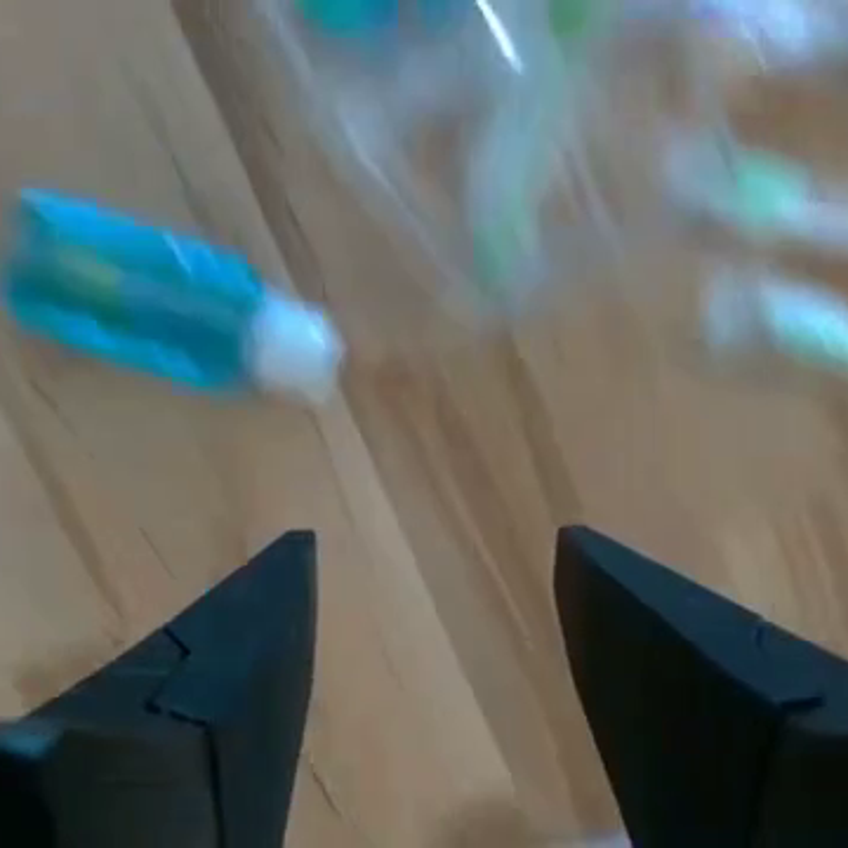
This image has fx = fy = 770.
If the blue bottle at (142,295) and the toothbrush at (780,316) exchange spots in this image, where does the blue bottle at (142,295) sit relative to the toothbrush at (780,316), right or left?
right
Sweeping your eyes across this photo in one direction, from which side, right or left, should you start so that the toothbrush at (780,316) is seen before the blue bottle at (142,295)?
right
